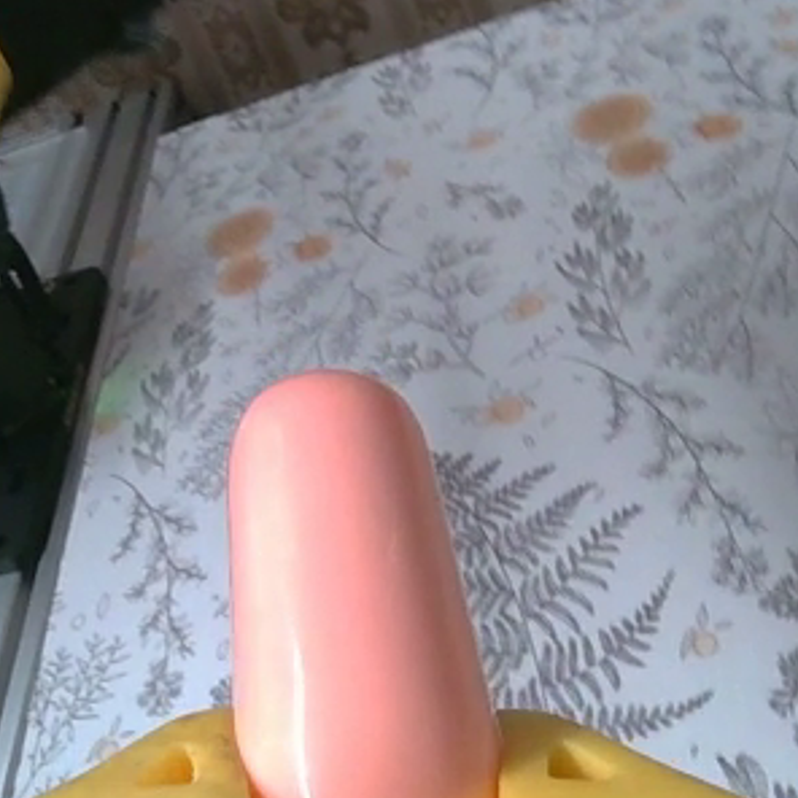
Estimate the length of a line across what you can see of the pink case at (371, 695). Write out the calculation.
Physical span ~ 2.0 cm
Edges: (232, 699), (485, 692)
Span in the image = sqrt((485 - 232)**2 + (699 - 692)**2) = 253 px
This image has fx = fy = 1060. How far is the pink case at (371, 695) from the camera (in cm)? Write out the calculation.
Distance from the camera = focal length * physical span / span in the image = 1060 * 2.0 / 253 = 8.4 cm
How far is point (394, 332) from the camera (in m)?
0.468
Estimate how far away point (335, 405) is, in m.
0.103
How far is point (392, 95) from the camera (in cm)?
62.2
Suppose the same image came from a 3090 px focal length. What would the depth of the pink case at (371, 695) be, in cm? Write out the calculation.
Distance from the camera = focal length * physical span / span in the image = 3090 * 2.0 / 253 = 24.4 cm
